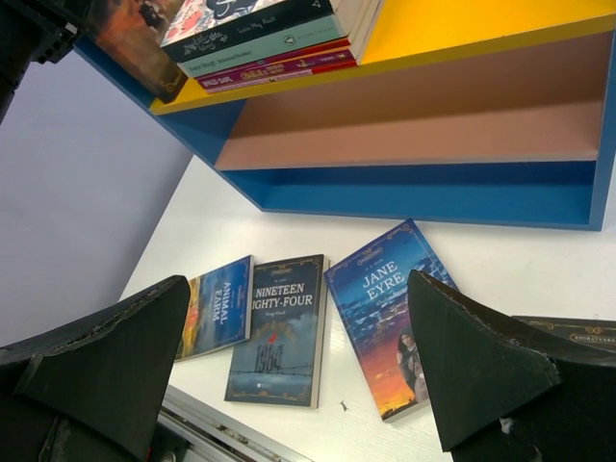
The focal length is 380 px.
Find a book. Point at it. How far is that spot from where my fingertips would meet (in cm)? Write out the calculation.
Where the fingertips would meet: at (296, 283), depth ≈ 14.9 cm
Book: at (276, 365), depth ≈ 51.2 cm
Forward = object depth − fingertip depth = 51.2 − 14.9 = 36.3 cm
Right of the fingertips ≈ -4.0 cm
Down from the fingertips ≈ 15.8 cm
Straight-line distance = √(forward² + right² + down²) = √(36.3² + (-4.0)² + 15.8²) = 39.8 cm
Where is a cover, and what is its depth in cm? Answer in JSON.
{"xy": [217, 324], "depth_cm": 59.9}
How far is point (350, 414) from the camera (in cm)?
45.5
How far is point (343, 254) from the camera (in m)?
0.57
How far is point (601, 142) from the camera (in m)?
0.31
